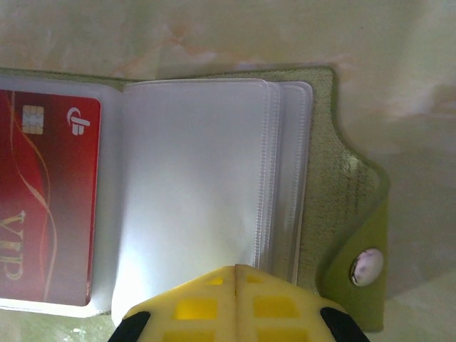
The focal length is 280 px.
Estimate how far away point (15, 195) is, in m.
0.116
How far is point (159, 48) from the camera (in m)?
0.118
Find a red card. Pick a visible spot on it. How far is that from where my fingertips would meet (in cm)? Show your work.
Where the fingertips would meet: pixel (235, 280), depth ≈ 9.3 cm
Red card: pixel (50, 132), depth ≈ 11.1 cm
Ahead = object depth - fingertip depth = 11.1 - 9.3 = 1.8 cm
Right of the fingertips ≈ -7.5 cm
Down from the fingertips ≈ -5.2 cm
Distance = √(ahead² + right² + down²) = √(1.8² + (-7.5)² + (-5.2)²) = 9.3 cm
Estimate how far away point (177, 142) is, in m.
0.102
